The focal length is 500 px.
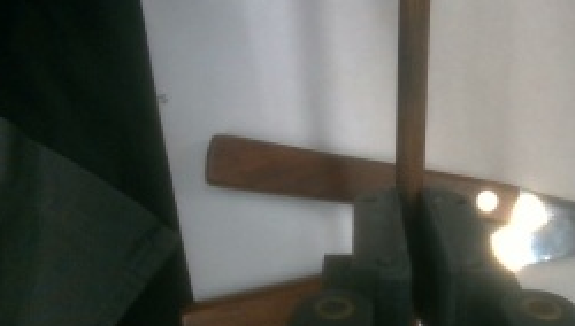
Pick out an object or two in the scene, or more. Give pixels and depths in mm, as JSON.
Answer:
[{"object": "brown wooden chopstick", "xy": [412, 44], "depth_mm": 86}, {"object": "dark sleeve", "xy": [5, 203], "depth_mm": 226}]

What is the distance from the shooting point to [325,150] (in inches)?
6.50

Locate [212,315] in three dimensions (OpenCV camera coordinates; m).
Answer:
(-0.022, 0.046, 0.153)

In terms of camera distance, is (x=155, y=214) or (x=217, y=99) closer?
(x=217, y=99)

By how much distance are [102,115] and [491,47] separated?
16.8 cm

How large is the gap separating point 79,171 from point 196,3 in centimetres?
10.2

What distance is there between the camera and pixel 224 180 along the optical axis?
0.512ft

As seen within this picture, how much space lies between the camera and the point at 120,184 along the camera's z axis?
0.23 m

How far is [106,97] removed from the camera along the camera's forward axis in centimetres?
23.9

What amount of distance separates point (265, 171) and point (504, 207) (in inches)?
3.00

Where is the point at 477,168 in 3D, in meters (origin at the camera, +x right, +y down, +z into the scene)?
(0.064, 0.002, 0.161)

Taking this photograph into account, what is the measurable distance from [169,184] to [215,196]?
0.01 meters

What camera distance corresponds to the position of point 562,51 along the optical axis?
0.526ft

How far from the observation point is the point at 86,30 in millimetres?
241

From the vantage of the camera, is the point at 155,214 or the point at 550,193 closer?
the point at 550,193

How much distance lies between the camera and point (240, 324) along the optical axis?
0.15 m

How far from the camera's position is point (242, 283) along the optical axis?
0.16 meters
